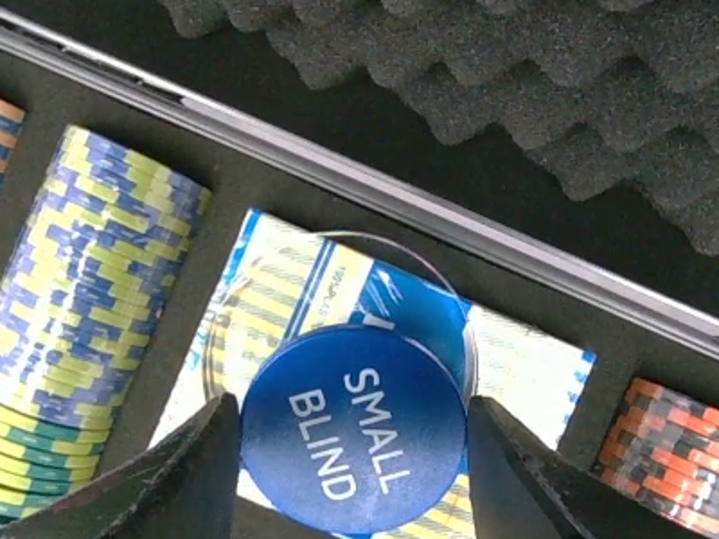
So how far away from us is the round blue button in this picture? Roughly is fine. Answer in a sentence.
The round blue button appears at a camera distance of 0.15 meters.
